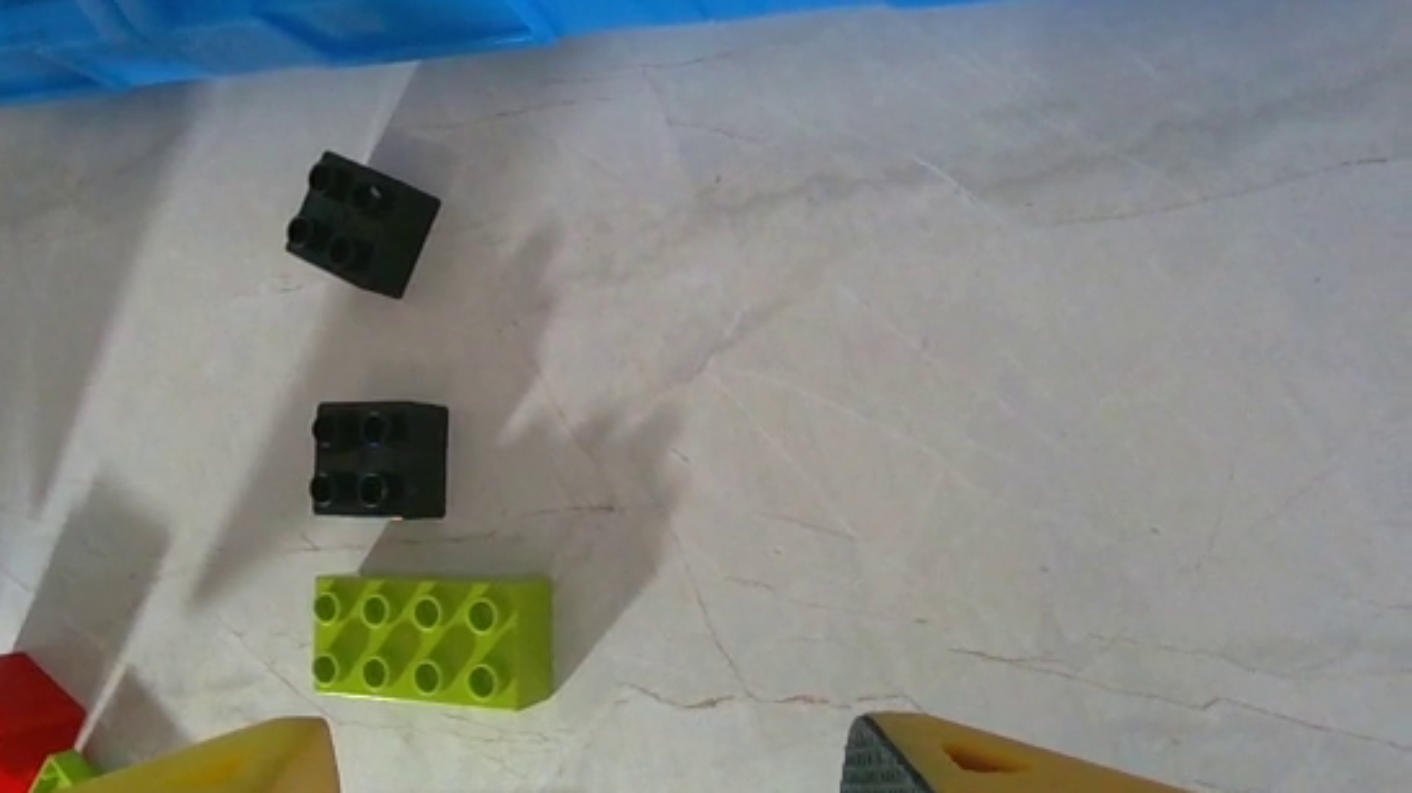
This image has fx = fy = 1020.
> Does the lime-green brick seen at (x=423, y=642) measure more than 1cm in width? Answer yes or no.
Yes.
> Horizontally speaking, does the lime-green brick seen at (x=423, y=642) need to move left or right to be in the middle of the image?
Right.
